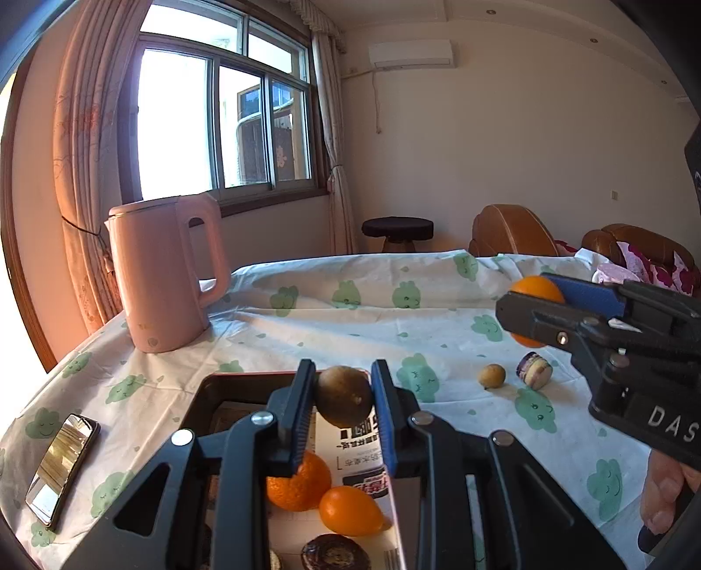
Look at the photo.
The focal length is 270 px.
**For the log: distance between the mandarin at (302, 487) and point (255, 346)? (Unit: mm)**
221 millimetres

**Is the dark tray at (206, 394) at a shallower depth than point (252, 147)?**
Yes

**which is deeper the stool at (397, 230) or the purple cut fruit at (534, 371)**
It's the stool.

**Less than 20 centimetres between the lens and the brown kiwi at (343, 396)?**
Yes

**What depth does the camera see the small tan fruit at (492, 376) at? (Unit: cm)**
The small tan fruit at (492, 376) sits about 22.5 centimetres away.

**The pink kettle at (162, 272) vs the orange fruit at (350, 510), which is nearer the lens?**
The orange fruit is in front.

